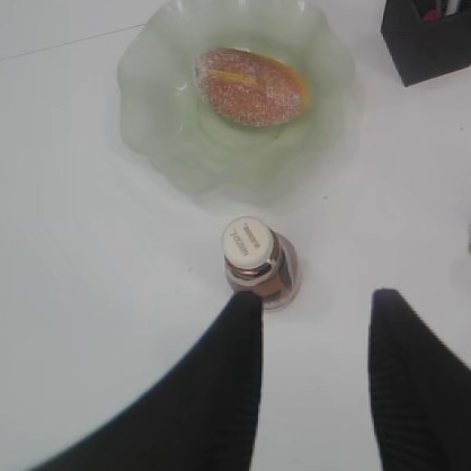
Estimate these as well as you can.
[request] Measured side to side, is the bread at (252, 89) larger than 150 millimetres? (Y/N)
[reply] N
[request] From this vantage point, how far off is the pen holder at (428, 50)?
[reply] Maybe 50.1 centimetres.
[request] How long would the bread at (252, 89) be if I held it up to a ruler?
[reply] Best guess, 10.9 centimetres.
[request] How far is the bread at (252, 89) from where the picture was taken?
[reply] 49.7 centimetres.
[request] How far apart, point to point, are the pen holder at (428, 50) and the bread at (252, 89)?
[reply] About 16.2 centimetres.
